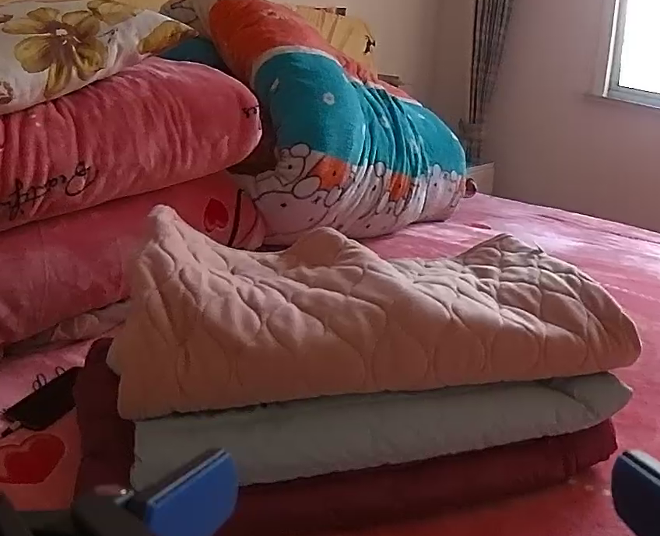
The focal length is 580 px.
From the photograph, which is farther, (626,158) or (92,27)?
(626,158)

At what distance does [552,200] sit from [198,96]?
6.858ft

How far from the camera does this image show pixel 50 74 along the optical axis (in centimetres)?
58.4

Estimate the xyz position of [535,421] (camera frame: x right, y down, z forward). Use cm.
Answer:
(16.6, 12.4, 44.1)

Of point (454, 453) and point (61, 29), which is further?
point (61, 29)

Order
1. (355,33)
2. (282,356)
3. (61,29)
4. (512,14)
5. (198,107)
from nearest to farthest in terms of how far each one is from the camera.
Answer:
(282,356) < (61,29) < (198,107) < (355,33) < (512,14)

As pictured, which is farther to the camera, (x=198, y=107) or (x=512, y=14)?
(x=512, y=14)

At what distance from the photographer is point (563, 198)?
244.5cm

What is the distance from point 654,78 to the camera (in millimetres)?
2136

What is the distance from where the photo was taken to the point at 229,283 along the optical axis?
1.433ft

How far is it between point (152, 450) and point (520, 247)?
42.8 centimetres

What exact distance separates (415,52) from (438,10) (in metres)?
0.271

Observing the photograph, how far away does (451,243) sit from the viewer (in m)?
1.135

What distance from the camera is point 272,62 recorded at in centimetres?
96.5

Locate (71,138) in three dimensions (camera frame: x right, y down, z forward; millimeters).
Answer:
(-298, -151, 609)

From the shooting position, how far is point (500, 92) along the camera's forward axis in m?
2.541

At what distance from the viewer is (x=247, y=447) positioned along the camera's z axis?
37.4 cm

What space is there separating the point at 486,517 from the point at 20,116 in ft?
2.046

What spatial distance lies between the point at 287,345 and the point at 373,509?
0.483 feet

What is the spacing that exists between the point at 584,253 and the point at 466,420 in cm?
88.8

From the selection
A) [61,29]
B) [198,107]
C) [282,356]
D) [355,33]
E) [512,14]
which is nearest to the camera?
[282,356]

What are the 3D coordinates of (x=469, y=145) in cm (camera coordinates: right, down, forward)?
(63.1, -57.3, 260.6)

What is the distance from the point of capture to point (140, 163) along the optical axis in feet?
2.247
